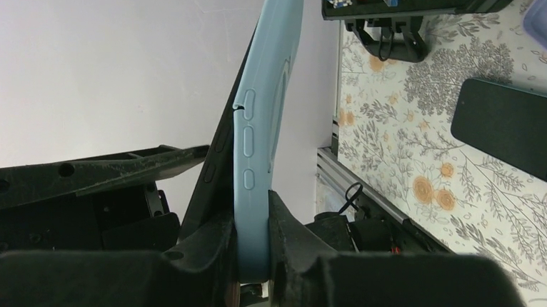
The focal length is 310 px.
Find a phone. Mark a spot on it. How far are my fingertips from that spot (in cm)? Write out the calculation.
Where the fingertips would meet: pixel (254, 196), depth: about 14.9 cm
Phone: pixel (504, 117), depth: about 29.5 cm
Forward = object depth - fingertip depth = 29.5 - 14.9 = 14.6 cm
Right of the fingertips: about 24.1 cm
Down from the fingertips: about -5.8 cm
Distance = sqrt(forward^2 + right^2 + down^2) = sqrt(14.6^2 + 24.1^2 + (-5.8)^2) = 28.8 cm
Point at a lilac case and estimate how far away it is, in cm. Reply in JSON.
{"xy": [538, 22], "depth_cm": 26.1}
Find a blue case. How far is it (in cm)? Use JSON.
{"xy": [269, 65], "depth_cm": 12.0}
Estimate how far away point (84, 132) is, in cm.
65.0
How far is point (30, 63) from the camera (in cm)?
58.1
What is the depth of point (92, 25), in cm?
58.0
